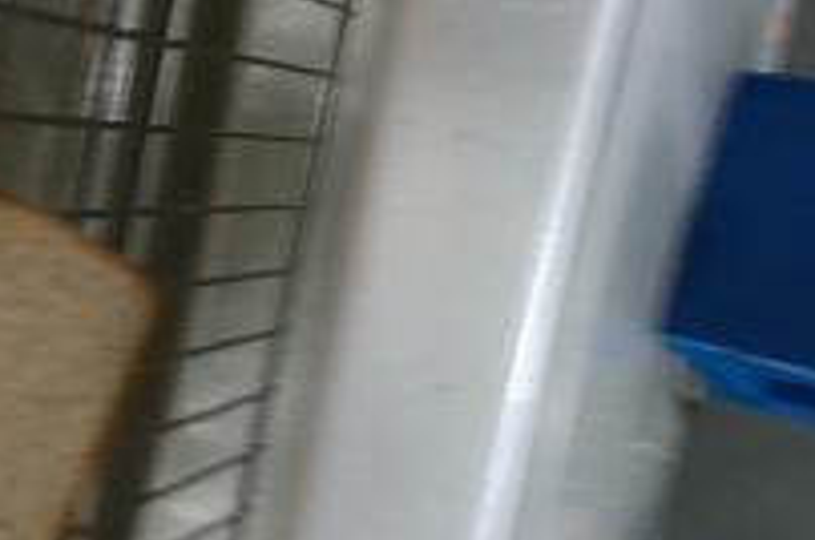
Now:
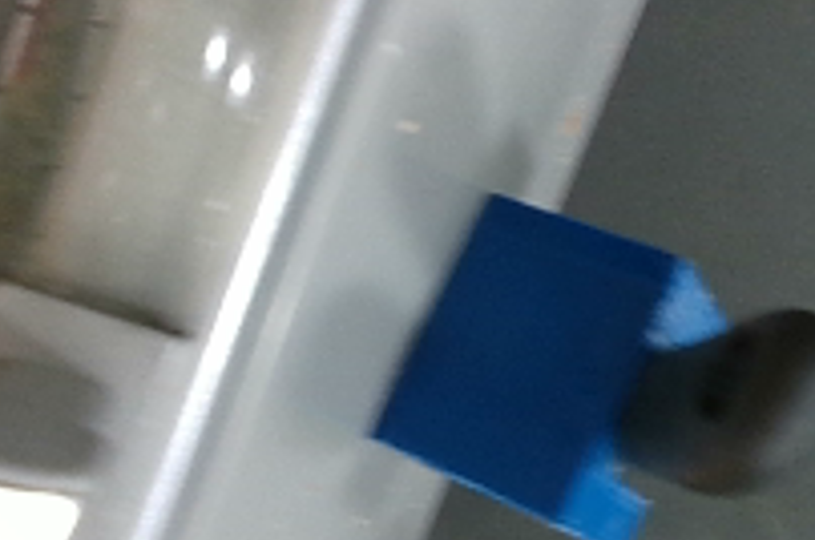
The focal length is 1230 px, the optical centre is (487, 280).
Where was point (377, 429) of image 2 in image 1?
[666, 325]
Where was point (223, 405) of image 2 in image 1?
[575, 237]
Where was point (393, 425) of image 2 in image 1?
[683, 318]
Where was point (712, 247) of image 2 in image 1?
out of view
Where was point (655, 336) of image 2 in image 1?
out of view
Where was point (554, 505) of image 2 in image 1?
out of view
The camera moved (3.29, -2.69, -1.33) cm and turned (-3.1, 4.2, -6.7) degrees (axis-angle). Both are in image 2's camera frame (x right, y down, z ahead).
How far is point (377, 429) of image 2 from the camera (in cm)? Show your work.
Same point in image 1: (666, 325)
Lens distortion: small
Corrected for the turn = (666, 325) rotated by (3.1, -4.2, 6.7) degrees = (572, 274)
Shift in x = 572 - 377 = 195 px
Pixels from centre = 572 - 487 = 85 px
Depth = (focal length * move right - pixels from centre * move ahead) / shift = (1230 * 3.29 - 85 * (-1.33)) / 195 = (4046.7 - (-113.05)) / 195 = 4159.75 / 195 = 21.3 cm
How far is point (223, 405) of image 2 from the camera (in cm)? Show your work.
Same point in image 1: (575, 237)
Lens distortion: small
Corrected for the turn = (575, 237) rotated by (3.1, -4.2, 6.7) degrees = (493, 176)
Shift in x = 493 - 223 = 270 px
Pixels from centre = 493 - 487 = 6 px
Depth = (focal length * move right - pixels from centre * move ahead) / shift = (1230 * 3.29 - 6 * (-1.33)) / 270 = (4046.7 - (-7.98)) / 270 = 4054.68 / 270 = 15.0 cm
